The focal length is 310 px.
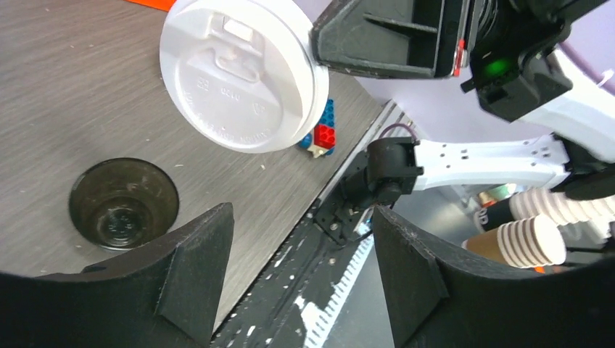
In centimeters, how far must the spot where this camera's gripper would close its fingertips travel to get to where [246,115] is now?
6.0

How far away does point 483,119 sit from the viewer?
0.669 meters

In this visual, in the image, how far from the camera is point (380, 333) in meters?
0.485

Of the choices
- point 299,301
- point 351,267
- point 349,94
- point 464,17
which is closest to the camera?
point 464,17

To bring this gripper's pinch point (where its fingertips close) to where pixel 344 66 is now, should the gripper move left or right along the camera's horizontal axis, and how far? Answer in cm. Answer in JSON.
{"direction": "right", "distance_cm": 2.0}

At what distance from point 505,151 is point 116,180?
1.584 ft

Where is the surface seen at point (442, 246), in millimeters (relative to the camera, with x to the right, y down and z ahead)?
(40, 21, 93)

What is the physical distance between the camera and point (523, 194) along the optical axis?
2.209ft

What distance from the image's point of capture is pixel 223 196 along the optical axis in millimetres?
435

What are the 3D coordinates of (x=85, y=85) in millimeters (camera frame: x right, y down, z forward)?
(-280, -114, 392)

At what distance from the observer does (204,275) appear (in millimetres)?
106

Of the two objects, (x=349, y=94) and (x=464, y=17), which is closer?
(x=464, y=17)

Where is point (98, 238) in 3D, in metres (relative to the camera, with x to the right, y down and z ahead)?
(-0.225, 0.067, 0.334)

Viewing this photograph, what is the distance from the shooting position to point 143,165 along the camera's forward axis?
11.92 inches

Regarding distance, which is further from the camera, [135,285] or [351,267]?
[351,267]

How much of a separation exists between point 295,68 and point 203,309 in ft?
0.333

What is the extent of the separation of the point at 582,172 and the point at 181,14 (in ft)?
1.598

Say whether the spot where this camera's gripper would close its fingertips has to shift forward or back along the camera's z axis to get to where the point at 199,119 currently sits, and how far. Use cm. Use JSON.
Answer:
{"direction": "forward", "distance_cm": 2.8}

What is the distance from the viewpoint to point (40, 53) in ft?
1.236

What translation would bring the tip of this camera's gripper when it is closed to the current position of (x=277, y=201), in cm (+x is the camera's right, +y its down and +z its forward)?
(-4.3, 2.1, 33.0)

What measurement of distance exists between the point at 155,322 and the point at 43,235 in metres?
0.335

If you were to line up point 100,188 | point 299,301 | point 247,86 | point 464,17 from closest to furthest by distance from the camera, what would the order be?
point 247,86
point 464,17
point 100,188
point 299,301

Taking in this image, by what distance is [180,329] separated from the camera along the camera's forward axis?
8.8 centimetres

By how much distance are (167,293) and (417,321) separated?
69mm

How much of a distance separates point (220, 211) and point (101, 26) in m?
0.449

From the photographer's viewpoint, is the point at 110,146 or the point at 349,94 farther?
the point at 349,94

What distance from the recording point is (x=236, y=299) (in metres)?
0.391
